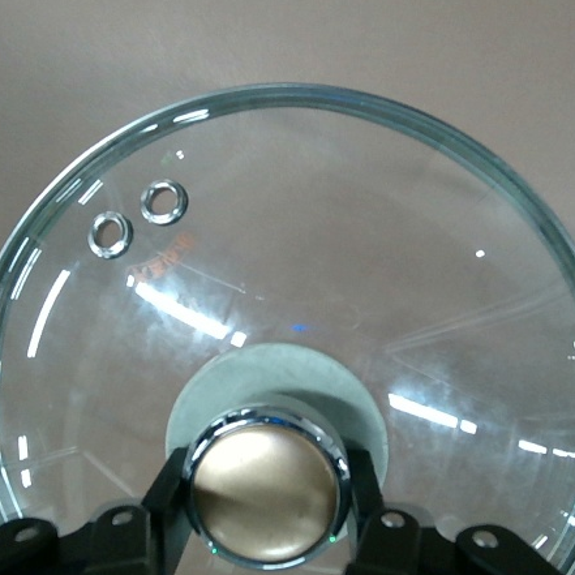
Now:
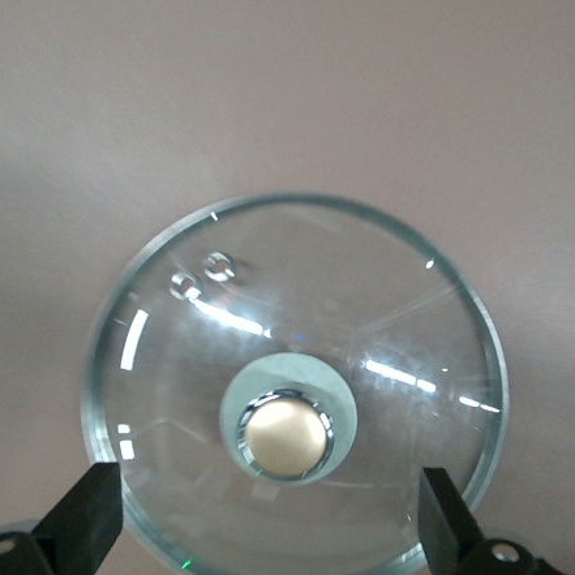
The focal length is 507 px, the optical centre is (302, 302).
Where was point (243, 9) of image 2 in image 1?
[346, 30]
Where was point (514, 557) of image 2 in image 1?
on the gripper
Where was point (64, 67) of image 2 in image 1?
[180, 78]
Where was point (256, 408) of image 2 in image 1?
moved
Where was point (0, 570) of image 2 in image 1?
on the gripper
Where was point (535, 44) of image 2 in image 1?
out of view
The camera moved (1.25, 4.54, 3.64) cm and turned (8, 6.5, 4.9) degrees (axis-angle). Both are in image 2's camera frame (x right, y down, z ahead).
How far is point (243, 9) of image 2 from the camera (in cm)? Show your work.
Match in image 1: (346, 30)
Lens distortion: small
With the camera's turn undone = (346, 30) rotated by (-8, -6.5, -4.9) degrees = (268, 115)
Shift in y = 115 - 9 = 106 px
Pixels from centre = 115 - 302 = -187 px
Depth = (focal length × move down - pixels from centre × move ahead) / shift = (507 × 4.54 - (-187) × 3.64) / 106 = (2301.78 - (-680.68)) / 106 = 2982.46 / 106 = 28.1 cm
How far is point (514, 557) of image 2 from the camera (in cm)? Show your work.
Match in image 1: it moves with the camera, so can't triangulate
Depth by eye ≈ 10.2 cm
